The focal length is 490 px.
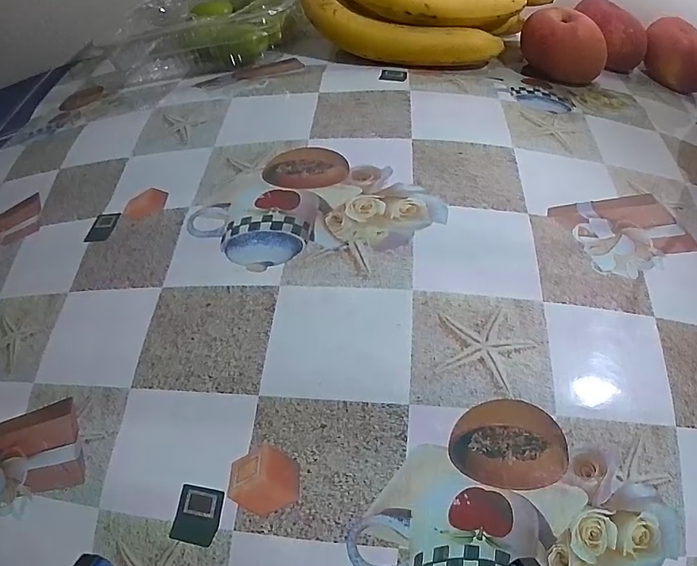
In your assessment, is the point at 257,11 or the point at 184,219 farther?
the point at 257,11

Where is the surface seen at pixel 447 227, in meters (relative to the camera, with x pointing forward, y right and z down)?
(0.262, 0.053, -0.031)

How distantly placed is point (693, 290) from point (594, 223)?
2.75 inches

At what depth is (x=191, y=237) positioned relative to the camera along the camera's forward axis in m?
0.272

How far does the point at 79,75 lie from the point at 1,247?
279 millimetres

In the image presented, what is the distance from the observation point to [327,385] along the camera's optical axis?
0.209m

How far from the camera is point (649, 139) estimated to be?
31.7 centimetres

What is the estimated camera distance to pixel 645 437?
0.607ft

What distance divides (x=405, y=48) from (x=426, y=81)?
36 millimetres

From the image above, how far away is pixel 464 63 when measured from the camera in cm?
36.5

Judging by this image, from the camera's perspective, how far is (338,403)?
0.204 meters

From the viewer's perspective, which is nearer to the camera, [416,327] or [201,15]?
[416,327]

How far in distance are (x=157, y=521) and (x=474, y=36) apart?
39.8 centimetres

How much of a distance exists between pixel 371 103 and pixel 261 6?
16.4 cm

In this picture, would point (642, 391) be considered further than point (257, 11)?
No

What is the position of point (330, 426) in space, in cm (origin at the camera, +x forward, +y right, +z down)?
(19.7, -0.7, 6.0)

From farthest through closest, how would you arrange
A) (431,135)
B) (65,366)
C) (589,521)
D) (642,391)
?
(431,135)
(65,366)
(642,391)
(589,521)

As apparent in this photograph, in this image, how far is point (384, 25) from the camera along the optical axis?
0.363 m

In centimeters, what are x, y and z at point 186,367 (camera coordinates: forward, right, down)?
(22.0, -7.7, 3.8)

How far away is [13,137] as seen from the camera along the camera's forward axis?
39.6 cm

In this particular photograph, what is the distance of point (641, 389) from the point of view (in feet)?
0.655

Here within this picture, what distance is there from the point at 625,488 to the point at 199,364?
0.663 feet

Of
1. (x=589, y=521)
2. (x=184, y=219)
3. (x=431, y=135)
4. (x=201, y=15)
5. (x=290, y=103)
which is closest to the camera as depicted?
(x=589, y=521)
